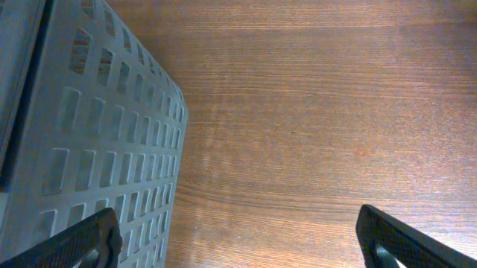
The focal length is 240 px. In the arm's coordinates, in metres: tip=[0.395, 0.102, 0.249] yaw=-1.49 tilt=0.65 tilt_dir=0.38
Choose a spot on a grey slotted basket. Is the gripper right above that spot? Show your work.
Grey slotted basket: pixel (98, 161)
Where the gripper would land: (277, 186)
Offset right in the image ≈ -0.115 m
Offset up in the image ≈ 0.025 m
Image right, in the arm's axes = (cos(yaw), sin(yaw)) = (cos(-1.49), sin(-1.49)) = (0.081, -0.997)
Image up, in the arm's axes = (-sin(yaw), cos(yaw)) = (0.997, 0.081)
Move = offset right * image right + offset up * image up = -0.115 * (0.081, -0.997) + 0.025 * (0.997, 0.081) = (0.016, 0.117) m
Target = tip + move = (0.395, 0.102) + (0.016, 0.117) = (0.411, 0.219) m
Length of the move = sqrt(0.016^2 + 0.117^2) = 0.118 m
Lined up (within 0.02 m)? 0.118 >= 0.02, so no
